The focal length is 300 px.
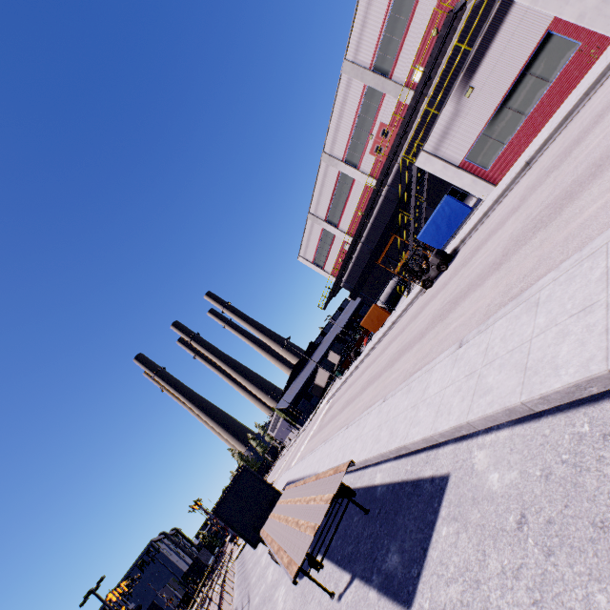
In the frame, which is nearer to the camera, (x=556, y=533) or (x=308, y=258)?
(x=556, y=533)

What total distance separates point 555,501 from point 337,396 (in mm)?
34531

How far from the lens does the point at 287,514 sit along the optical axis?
9391 mm

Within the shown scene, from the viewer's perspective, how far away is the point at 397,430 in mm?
8383

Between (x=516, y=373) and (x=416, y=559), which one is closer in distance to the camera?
(x=516, y=373)

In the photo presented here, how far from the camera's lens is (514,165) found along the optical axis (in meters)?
16.4

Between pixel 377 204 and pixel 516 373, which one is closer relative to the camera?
pixel 516 373

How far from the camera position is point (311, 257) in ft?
144

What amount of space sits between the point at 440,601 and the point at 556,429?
9.25 feet

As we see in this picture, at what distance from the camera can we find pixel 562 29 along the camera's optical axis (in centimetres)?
1308

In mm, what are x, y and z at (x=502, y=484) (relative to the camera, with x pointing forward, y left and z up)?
(4375, -2837, -2577)

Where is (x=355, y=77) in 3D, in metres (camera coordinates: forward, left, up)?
(25.50, -4.26, 19.01)

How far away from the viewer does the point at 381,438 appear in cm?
930

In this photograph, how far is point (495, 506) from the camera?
4.27 metres

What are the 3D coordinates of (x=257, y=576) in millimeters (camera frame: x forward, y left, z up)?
(17078, 2642, -15184)

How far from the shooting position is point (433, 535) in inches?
203

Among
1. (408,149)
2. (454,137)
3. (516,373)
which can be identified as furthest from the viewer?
(408,149)

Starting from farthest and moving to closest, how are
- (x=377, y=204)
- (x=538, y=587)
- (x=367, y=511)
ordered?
(x=377, y=204) → (x=367, y=511) → (x=538, y=587)

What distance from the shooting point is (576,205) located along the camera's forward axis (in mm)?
7090

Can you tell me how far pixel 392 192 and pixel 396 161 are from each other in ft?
9.82

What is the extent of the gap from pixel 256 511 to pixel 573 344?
16.5 m

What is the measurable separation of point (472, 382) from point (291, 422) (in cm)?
7743

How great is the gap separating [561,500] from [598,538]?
555 mm
